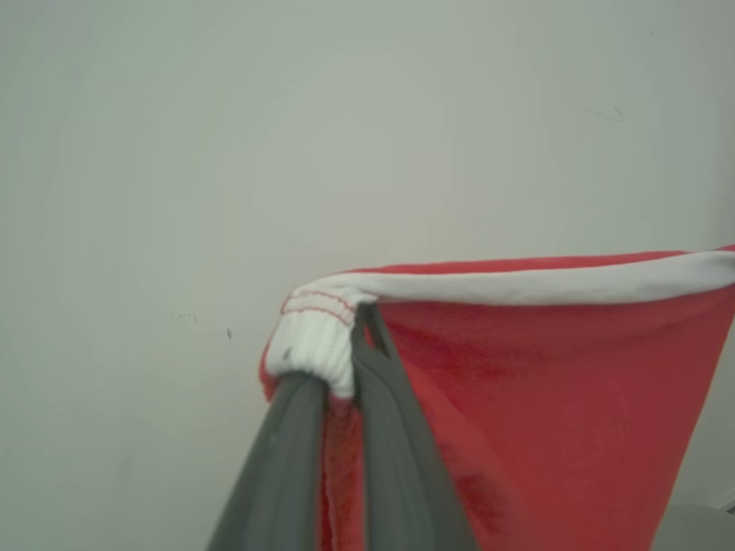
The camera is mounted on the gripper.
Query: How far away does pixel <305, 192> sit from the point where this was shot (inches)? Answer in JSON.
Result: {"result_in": 11.6}
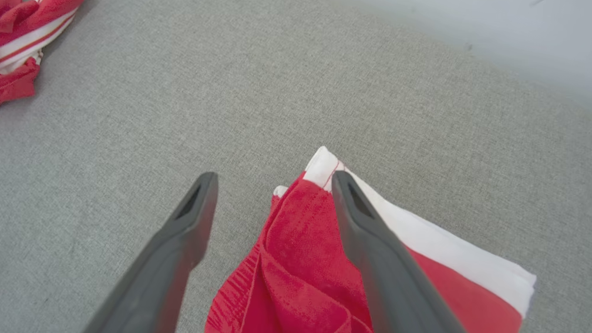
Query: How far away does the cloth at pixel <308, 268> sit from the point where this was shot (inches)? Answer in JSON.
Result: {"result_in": 5.5}
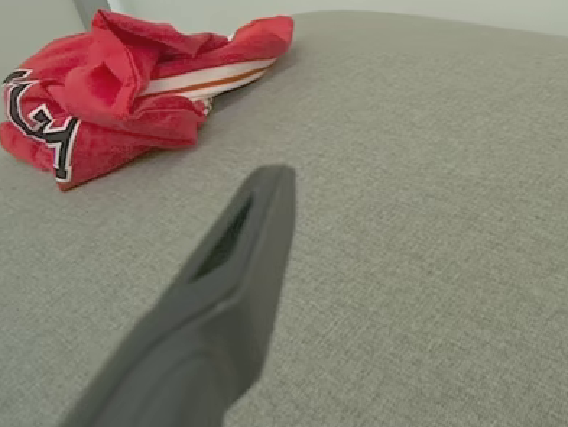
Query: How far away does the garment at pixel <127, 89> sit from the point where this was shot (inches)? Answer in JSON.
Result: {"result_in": 15.0}
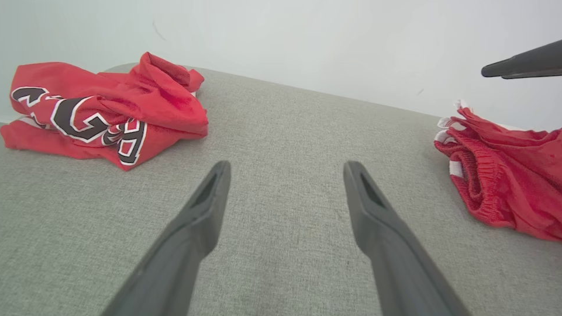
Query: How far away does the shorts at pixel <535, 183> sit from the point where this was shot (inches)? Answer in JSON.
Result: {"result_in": 9.6}
